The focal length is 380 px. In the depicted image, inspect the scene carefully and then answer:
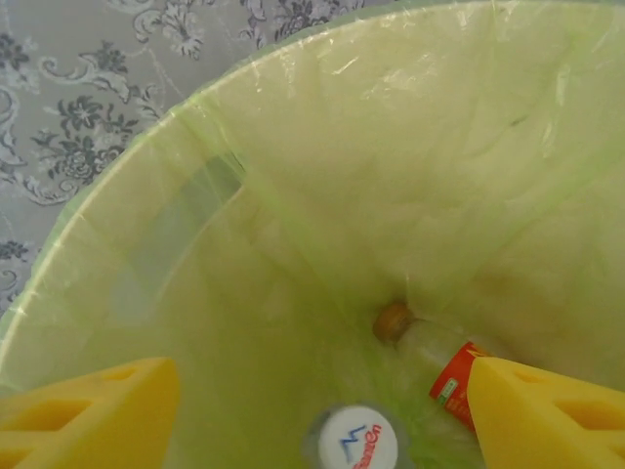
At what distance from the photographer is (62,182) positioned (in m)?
0.163

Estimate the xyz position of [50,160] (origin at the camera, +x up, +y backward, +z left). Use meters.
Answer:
(0.030, -0.155, 0.109)

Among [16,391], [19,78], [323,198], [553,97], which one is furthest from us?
[323,198]

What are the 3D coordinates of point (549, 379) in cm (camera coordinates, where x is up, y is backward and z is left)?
(-2.9, -7.6, -4.7)

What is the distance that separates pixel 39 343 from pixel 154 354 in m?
0.057

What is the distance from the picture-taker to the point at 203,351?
202 mm

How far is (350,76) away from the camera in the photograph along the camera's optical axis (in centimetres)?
16.1

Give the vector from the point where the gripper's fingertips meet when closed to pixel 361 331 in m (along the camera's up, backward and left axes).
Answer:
(-0.046, -0.227, -0.036)

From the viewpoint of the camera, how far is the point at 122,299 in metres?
0.148

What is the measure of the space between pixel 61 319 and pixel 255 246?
0.343ft

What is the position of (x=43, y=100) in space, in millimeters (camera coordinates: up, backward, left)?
(50, -140, 101)

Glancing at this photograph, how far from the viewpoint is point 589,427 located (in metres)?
0.070

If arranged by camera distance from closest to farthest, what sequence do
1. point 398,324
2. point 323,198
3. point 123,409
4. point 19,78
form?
point 123,409 → point 19,78 → point 323,198 → point 398,324

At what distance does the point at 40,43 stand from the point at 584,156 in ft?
0.711

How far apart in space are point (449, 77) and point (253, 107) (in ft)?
0.276

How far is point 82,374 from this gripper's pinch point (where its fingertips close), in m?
0.090

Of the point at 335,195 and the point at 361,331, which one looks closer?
the point at 335,195

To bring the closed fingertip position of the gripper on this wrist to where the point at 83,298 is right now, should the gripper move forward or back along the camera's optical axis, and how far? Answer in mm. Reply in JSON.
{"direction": "forward", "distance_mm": 37}

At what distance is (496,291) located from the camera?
0.270 metres

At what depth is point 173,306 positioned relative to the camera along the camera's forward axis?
0.176m

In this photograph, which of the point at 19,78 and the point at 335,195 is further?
the point at 335,195

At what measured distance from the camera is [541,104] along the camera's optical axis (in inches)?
6.29

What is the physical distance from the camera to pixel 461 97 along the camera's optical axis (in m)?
0.169

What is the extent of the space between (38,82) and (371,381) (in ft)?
0.927

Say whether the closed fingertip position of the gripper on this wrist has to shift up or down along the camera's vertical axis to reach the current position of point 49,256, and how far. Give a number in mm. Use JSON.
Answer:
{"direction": "up", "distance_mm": 28}

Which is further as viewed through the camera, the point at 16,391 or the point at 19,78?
the point at 19,78

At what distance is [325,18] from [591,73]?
4.67 inches
